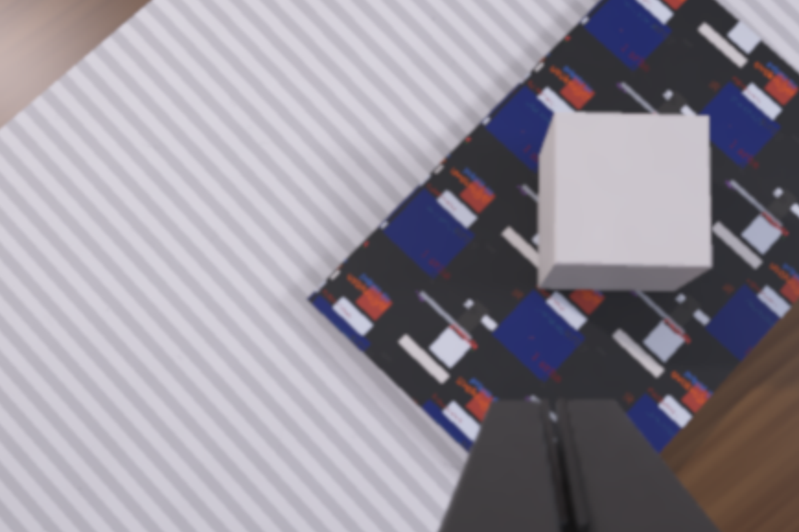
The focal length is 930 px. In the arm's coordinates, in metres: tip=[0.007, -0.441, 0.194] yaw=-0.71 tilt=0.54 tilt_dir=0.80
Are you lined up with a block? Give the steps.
Block: at (625, 201)
Where the gripper would land: (483, 440)
Gap right in the picture ≈ 0.041 m
Gap up in the picture ≈ 0.069 m
Picture right, in the arm's axes = (cos(yaw), sin(yaw)) = (cos(-0.71), sin(-0.71)) = (0.758, -0.652)
Picture up, in the arm's axes = (-sin(yaw), cos(yaw)) = (0.652, 0.758)
Move = gap right * picture right + gap up * picture up = 0.041 * (0.758, -0.652) + 0.069 * (0.652, 0.758) = (0.076, 0.026) m
Target = tip + move = (0.007, -0.441) + (0.076, 0.026) = (0.083, -0.415) m
Distance to move = sqrt(0.076^2 + 0.026^2) = 0.080 m
Lined up (within 0.02 m)? 0.080 >= 0.02, so no
